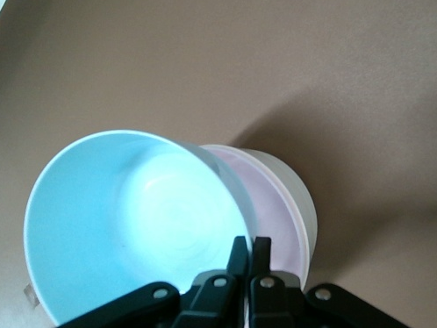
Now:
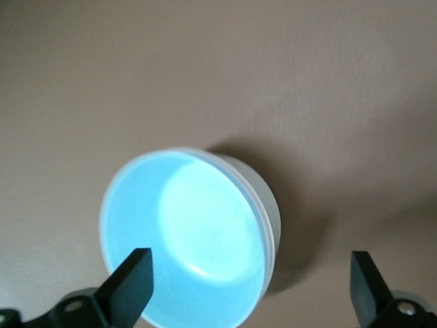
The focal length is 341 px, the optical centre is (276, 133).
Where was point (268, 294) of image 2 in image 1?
hidden
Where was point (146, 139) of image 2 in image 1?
[177, 131]
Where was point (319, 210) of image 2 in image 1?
[365, 203]
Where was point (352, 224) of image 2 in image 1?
[404, 219]
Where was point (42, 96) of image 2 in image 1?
[78, 92]
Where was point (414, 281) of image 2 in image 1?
out of view
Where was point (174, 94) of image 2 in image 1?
[203, 81]
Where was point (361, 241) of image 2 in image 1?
[415, 238]
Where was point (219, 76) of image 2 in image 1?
[249, 59]
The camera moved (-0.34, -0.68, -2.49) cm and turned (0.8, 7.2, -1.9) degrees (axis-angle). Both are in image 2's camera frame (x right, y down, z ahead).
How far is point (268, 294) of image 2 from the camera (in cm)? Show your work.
In image 1: hidden, so can't triangulate
Depth ≈ 26.4 cm
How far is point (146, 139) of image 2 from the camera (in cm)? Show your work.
In image 1: (177, 131)
Lens distortion: small
Without the rotation = (177, 131) rotated by (-0.8, -7.2, 1.9) degrees = (129, 132)
Shift in x = 129 − 146 = -17 px
Pixels from centre = 129 − 276 = -147 px
Depth = (focal length × move right − pixels from centre × move ahead) / shift = (341 × (-0.34) − (-147) × (-2.49)) / (-17) = (-115.94 − 366.03) / (-17) = -481.97 / (-17) = 28.4 cm
